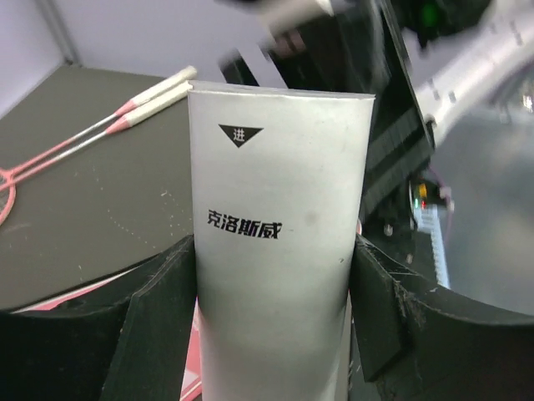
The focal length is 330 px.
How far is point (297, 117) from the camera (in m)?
0.091
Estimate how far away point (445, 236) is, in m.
0.492
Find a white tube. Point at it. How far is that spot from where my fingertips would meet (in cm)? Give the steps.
Where the fingertips would meet: pixel (273, 243), depth: about 14.9 cm
White tube: pixel (279, 154), depth: about 9.4 cm
Forward = object depth - fingertip depth = 9.4 - 14.9 = -5.5 cm
Right of the fingertips: about 0.1 cm
Down from the fingertips: about -3.3 cm
Total distance = sqrt(forward^2 + right^2 + down^2) = sqrt((-5.5)^2 + 0.1^2 + (-3.3)^2) = 6.4 cm
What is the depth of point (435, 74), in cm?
70.7
